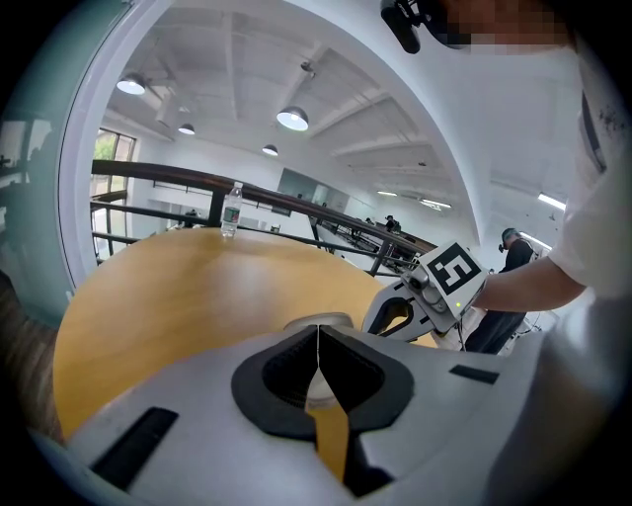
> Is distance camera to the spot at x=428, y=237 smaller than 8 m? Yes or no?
yes
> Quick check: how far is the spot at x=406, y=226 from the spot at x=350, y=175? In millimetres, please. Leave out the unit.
3307
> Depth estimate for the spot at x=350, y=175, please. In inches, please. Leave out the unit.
239.3
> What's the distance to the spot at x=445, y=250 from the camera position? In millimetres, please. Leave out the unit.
168
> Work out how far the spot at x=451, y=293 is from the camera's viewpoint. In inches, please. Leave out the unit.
5.6
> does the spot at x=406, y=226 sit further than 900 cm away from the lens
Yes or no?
no
